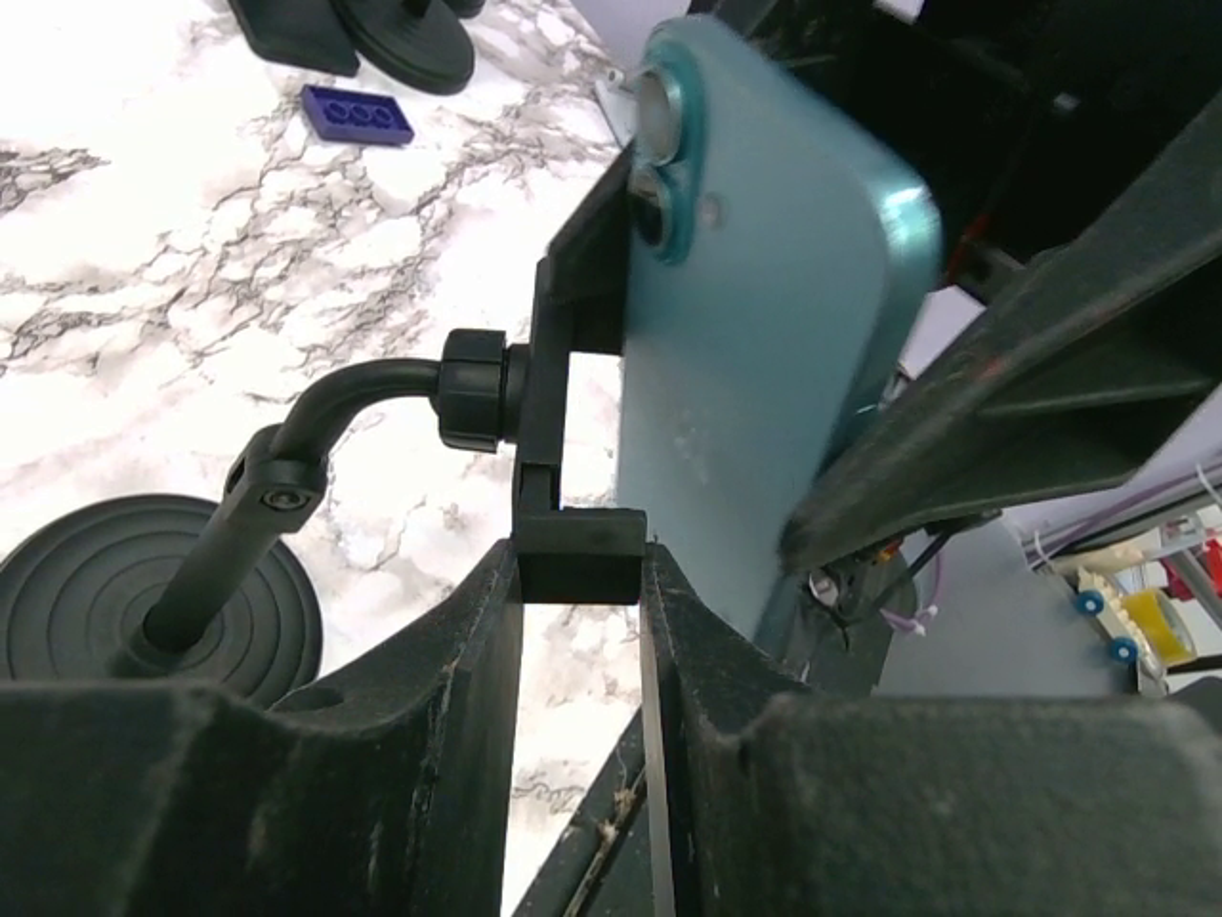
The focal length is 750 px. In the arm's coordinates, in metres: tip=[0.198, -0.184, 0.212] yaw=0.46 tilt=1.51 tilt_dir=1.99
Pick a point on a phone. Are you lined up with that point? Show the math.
Phone: pixel (787, 256)
Going straight down, the gripper lands at: (584, 561)
Gap right in the image ≈ -0.014 m (as if seen from straight overhead; perspective puts the point's pixel right of the landing spot)
Gap up in the image ≈ 0.014 m
Image right, in the arm's axes = (cos(yaw), sin(yaw)) = (cos(0.46), sin(0.46)) = (0.896, 0.444)
Image up, in the arm's axes = (-sin(yaw), cos(yaw)) = (-0.444, 0.896)
Move = gap right · image right + gap up · image up = -0.014 · (0.896, 0.444) + 0.014 · (-0.444, 0.896) = (-0.019, 0.006) m
Target = tip + move = (0.198, -0.184) + (-0.019, 0.006) = (0.179, -0.178) m
Length of the move = √((-0.019)² + 0.006²) = 0.01992 m
Lined up (within 0.02 m)? 0.01992 < 0.02, so yes
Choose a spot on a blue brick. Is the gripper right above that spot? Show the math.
Blue brick: pixel (340, 115)
Going straight down, the gripper lands at: (584, 561)
Gap right in the image ≈ -0.064 m
Gap up in the image ≈ 0.371 m
Image right, in the arm's axes = (cos(yaw), sin(yaw)) = (cos(0.46), sin(0.46)) = (0.896, 0.444)
Image up, in the arm's axes = (-sin(yaw), cos(yaw)) = (-0.444, 0.896)
Move = gap right · image right + gap up · image up = -0.064 · (0.896, 0.444) + 0.371 · (-0.444, 0.896) = (-0.222, 0.304) m
Target = tip + move = (0.198, -0.184) + (-0.222, 0.304) = (-0.024, 0.120) m
Length of the move = √((-0.222)² + 0.304²) = 0.376 m
Lined up (within 0.02 m)? 0.376 ≥ 0.02, so no
